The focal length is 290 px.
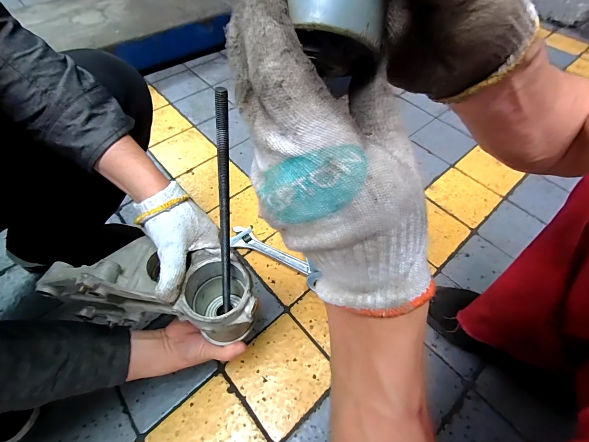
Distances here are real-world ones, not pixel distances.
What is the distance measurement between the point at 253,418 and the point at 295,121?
0.515 metres

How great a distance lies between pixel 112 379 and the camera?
0.354 m

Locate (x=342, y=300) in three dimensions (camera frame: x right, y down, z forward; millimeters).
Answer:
(29, 47, 174)

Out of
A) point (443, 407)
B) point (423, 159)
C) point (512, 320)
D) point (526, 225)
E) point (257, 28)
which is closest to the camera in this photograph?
point (257, 28)

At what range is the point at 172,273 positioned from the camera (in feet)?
1.018

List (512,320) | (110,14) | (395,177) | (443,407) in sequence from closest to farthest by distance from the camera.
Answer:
1. (395,177)
2. (512,320)
3. (443,407)
4. (110,14)

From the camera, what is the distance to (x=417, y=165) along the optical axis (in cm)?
82.0

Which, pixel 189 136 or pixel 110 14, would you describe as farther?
pixel 110 14

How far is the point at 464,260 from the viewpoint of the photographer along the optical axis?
0.649 m

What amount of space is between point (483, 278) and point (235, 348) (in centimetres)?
54.9

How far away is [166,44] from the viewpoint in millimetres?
1015

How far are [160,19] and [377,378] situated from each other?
4.144 feet

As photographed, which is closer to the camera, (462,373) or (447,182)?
(462,373)

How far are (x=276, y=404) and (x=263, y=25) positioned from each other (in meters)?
0.538

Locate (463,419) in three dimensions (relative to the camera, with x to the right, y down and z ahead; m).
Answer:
(0.281, 0.330, 0.483)

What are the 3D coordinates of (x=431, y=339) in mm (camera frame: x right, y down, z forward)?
(259, 224, 552)

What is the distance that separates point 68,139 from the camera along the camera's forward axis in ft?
0.999

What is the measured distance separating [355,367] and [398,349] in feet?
0.096

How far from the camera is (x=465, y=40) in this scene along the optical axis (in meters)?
0.172

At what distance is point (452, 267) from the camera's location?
0.642 metres

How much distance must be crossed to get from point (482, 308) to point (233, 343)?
346mm

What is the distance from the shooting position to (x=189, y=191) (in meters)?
0.731

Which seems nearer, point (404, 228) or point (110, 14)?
point (404, 228)
